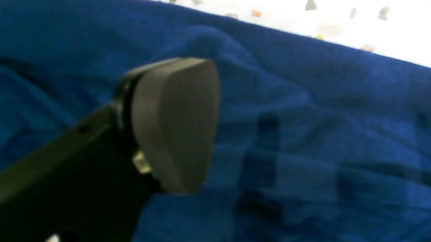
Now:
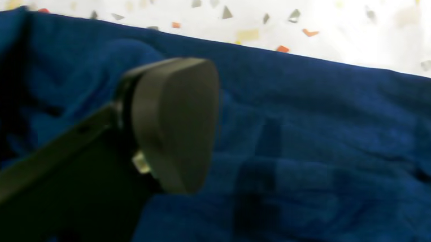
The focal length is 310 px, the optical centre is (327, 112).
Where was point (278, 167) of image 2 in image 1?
[352, 172]
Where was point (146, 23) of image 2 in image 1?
[225, 10]
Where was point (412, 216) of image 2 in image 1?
out of view
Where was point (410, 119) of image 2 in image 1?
out of view
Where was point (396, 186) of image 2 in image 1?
out of view
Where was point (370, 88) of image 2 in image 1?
out of view
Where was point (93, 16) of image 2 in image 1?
out of view
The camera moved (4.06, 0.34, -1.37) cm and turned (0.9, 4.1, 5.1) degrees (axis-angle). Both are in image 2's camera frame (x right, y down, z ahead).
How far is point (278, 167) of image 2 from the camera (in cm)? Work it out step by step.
In image 1: (352, 172)
Lens distortion: small
Without the rotation = (352, 172) rotated by (-0.9, -4.1, -5.1) degrees = (335, 175)
Disparity in x = 335 - 278 = 57 px
Pixels from centre = 335 - 327 = 8 px
Depth = (focal length × move right - pixels from centre × move ahead) / disparity = (310 × 4.06 - 8 × (-1.37)) / 57 = (1258.6 - (-10.96)) / 57 = 1269.56 / 57 = 22.3 cm
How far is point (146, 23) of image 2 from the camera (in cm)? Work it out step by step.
In image 1: (225, 10)
Lens distortion: small
Without the rotation = (225, 10) rotated by (-0.9, -4.1, -5.1) degrees = (192, 23)
Disparity in x = 192 - 146 = 46 px
Pixels from centre = 192 - 327 = -135 px
Depth = (focal length × move right - pixels from centre × move ahead) / disparity = (310 × 4.06 - (-135) × (-1.37)) / 46 = (1258.6 - 184.95) / 46 = 1073.65 / 46 = 23.3 cm
